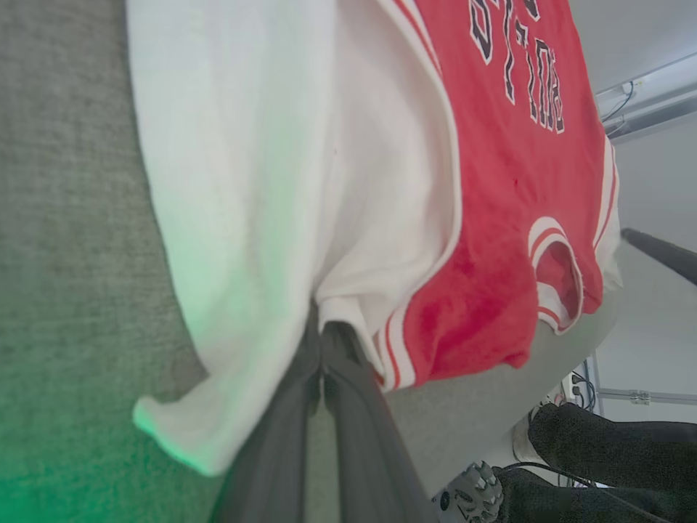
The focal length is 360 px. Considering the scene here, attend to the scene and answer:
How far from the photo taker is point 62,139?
0.064 metres

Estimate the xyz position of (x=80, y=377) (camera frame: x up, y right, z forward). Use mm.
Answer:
(-22, -52, 64)

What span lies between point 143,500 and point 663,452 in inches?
35.70

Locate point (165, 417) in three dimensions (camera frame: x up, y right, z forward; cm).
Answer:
(-3.3, -3.9, 7.1)

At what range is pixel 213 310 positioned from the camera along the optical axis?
78 millimetres

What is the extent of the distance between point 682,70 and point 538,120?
4.712 ft

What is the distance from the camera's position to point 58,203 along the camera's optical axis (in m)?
0.063

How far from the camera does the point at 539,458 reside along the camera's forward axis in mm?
853

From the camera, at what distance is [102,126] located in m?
0.069

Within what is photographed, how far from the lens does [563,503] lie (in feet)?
1.701

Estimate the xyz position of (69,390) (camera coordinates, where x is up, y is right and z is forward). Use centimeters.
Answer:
(-2.4, -5.3, 6.2)

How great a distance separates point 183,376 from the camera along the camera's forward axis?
77 millimetres

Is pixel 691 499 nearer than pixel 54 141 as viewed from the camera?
No

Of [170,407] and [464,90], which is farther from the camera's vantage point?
[464,90]

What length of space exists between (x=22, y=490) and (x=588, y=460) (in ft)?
3.203

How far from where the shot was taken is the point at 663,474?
62.6 centimetres

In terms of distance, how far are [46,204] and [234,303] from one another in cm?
4.0

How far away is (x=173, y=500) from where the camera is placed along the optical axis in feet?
0.243

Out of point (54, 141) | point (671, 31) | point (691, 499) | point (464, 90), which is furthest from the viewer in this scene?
point (671, 31)

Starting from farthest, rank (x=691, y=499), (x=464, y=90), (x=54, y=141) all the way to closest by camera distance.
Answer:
(x=691, y=499)
(x=464, y=90)
(x=54, y=141)

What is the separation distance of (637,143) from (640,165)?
0.082 meters

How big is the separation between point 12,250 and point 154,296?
1.01 inches
